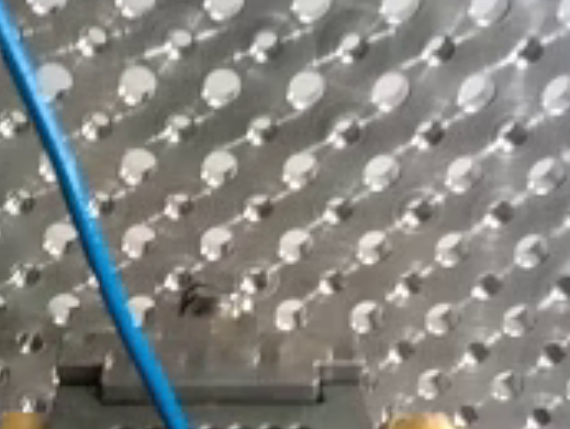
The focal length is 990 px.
[request] How far away from the viewer does the point at [472, 160] sit? (Unit: millimetres) Just the number.
[reply] 248
[request] Can you tell if the point at [1, 272] is more than 500 mm away from the camera? (yes/no)
[reply] no
[request] What's the distance between the point at [1, 272] and the point at [298, 87]? (Unit: millimetres) Just the number.
[reply] 89
[request] Distance, the point at [403, 77] to the point at [232, 295]? (Unit: millimetres) Just the number.
[reply] 69
[request] Measure the point at [57, 74] to the point at [472, 160], straight line. (Unit: millimetres) Just the number.
[reply] 102
[request] Estimate the camera's range to the point at [403, 77]. (Unit: millimetres) Just the number.
[reply] 239
[request] What's the camera depth reading for the point at [232, 295]? (Unit: millimetres) Just the number.
[reply] 257
[request] camera to the point at [298, 87] distance pls
(Unit: millimetres) Just the number.
[reply] 238
